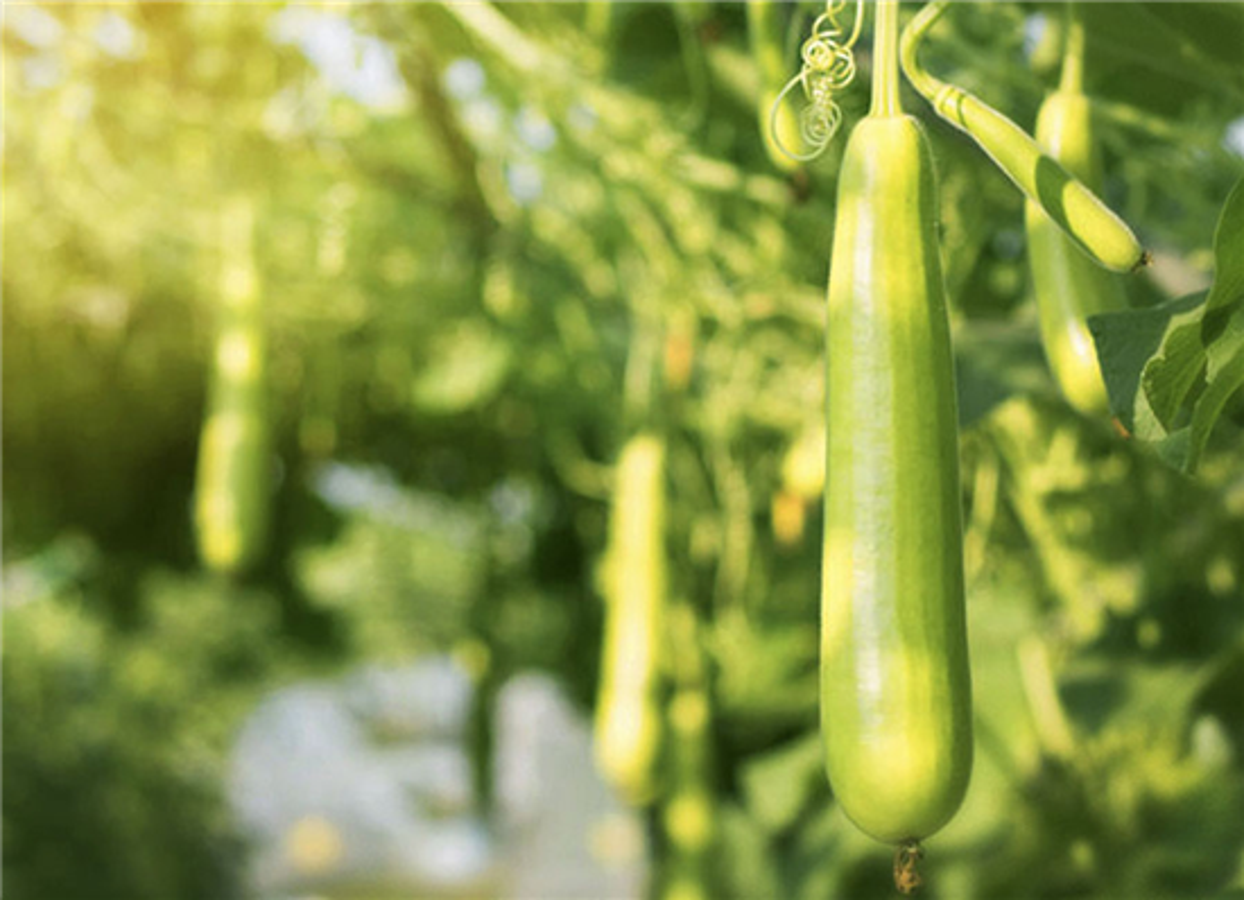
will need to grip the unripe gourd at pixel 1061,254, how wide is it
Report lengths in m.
Roughly 0.069 meters

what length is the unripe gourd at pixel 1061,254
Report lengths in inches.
Roughly 13.0 inches

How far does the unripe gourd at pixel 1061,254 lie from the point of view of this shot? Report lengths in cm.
Roughly 197.6 centimeters

